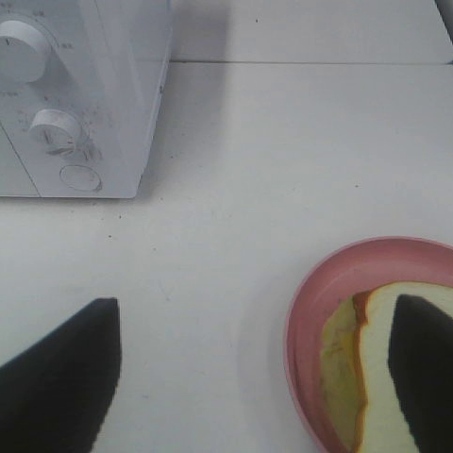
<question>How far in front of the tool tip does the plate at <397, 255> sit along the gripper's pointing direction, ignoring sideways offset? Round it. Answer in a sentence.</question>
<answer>Counting only the direction the gripper points, the plate at <397, 255> is ahead of the jaw tips by 0.27 m.</answer>
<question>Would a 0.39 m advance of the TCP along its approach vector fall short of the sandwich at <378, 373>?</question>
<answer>No.</answer>
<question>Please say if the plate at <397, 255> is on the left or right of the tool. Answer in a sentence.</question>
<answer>To center on the plate at <397, 255>, the arm must translate right.</answer>
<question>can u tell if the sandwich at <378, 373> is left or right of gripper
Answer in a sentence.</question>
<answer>The sandwich at <378, 373> is positioned to the gripper's right.</answer>
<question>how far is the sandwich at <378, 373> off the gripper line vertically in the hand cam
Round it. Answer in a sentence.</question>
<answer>To line the gripper up with the sandwich at <378, 373> in its own frame, it must move 0.15 m down.</answer>
